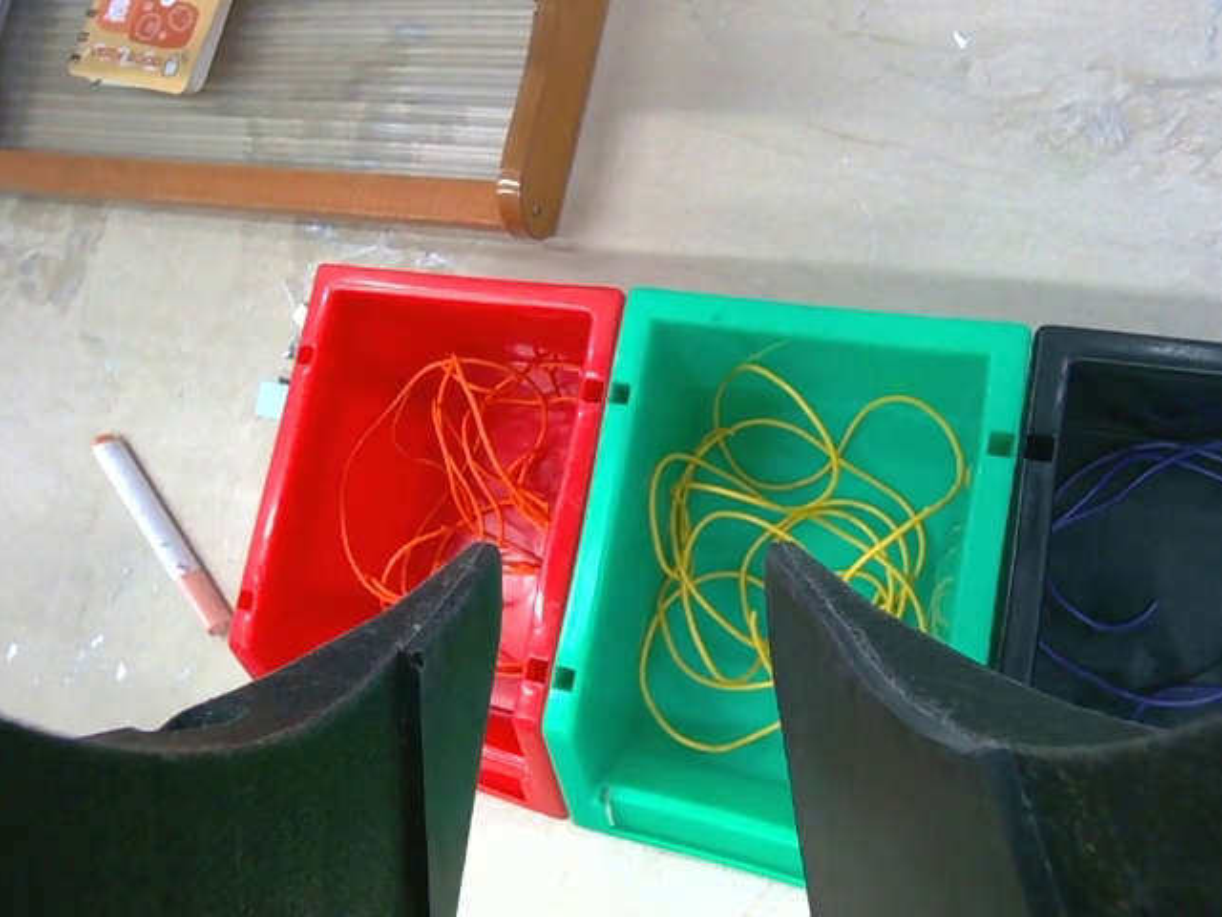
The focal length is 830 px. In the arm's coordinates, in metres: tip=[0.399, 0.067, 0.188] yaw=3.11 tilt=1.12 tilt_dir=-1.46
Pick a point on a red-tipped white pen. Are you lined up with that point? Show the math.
Red-tipped white pen: pixel (115, 459)
Where the gripper would land, going straight down: (767, 603)
Offset right in the picture ≈ -0.315 m
Offset up in the picture ≈ 0.074 m
Picture right, in the arm's axes = (cos(yaw), sin(yaw)) = (cos(3.11), sin(3.11)) = (-1.000, 0.032)
Picture up, in the arm's axes = (-sin(yaw), cos(yaw)) = (-0.032, -1.000)
Move = offset right × picture right + offset up × picture up = -0.315 × (-1.000, 0.032) + 0.074 × (-0.032, -1.000) = (0.313, -0.084) m
New position = tip + move = (0.399, 0.067) + (0.313, -0.084) = (0.712, -0.017) m
Length of the move = √(0.313² + (-0.084)²) = 0.324 m
Lined up (within 0.02 m)? 0.324 ≥ 0.02, so no
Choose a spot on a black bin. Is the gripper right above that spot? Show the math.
Black bin: pixel (1188, 553)
Where the gripper would land, going straight down: (767, 603)
Offset right in the picture ≈ 0.143 m
Offset up in the picture ≈ 0.014 m
Picture right, in the arm's axes = (cos(yaw), sin(yaw)) = (cos(3.11), sin(3.11)) = (-1.000, 0.032)
Picture up, in the arm's axes = (-sin(yaw), cos(yaw)) = (-0.032, -1.000)
Move = offset right × picture right + offset up × picture up = 0.143 × (-1.000, 0.032) + 0.014 × (-0.032, -1.000) = (-0.143, -0.009) m
New position = tip + move = (0.399, 0.067) + (-0.143, -0.009) = (0.256, 0.058) m
Length of the move = √((-0.143)² + (-0.009)²) = 0.143 m
Lined up (within 0.02 m)? 0.143 ≥ 0.02, so no
